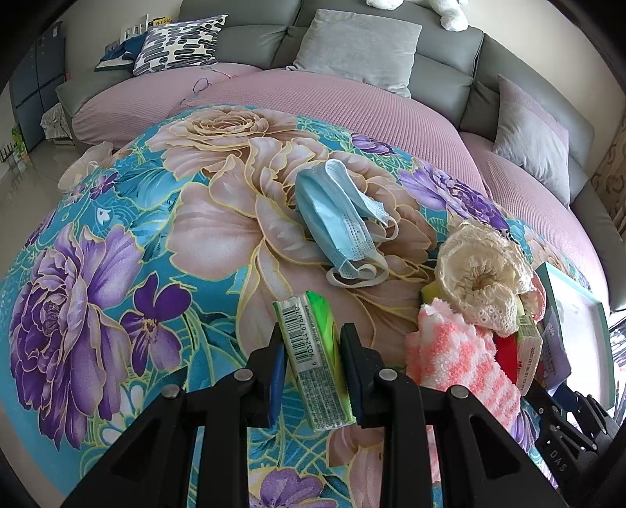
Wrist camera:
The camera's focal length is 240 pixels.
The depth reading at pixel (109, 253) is 16 centimeters.
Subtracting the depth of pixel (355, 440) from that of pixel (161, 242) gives 5 centimeters.
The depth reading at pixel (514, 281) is 13 centimeters.
